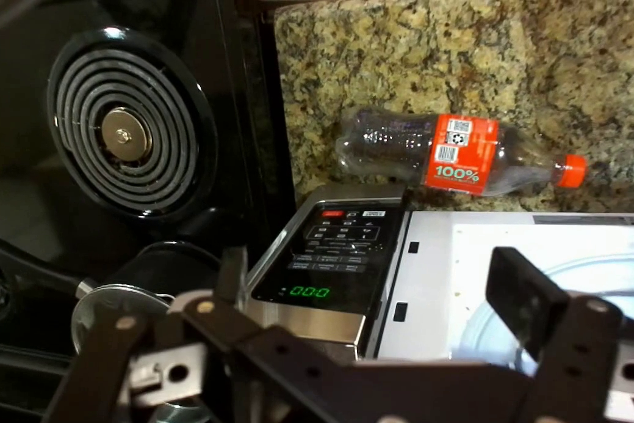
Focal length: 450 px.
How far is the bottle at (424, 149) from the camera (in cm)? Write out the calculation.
True size ≈ 21.9 cm
Opposite edges: (337, 139), (585, 169)
Apparent size = √((585 - 337)² + (169 - 139)²) = 250 px
Depth = focal length × true size / apparent size = 450 × 21.9 / 250 = 39.4 cm
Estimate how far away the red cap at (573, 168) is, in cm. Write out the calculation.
True size ≈ 2.8 cm
Opposite edges: (568, 187), (578, 155)
Apparent size = √((578 - 568)² + (187 - 155)²) = 34 px
Depth = focal length × true size / apparent size = 450 × 2.8 / 34 = 37.1 cm
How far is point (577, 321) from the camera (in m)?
0.11
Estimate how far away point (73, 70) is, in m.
0.51
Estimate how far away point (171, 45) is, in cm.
46.0
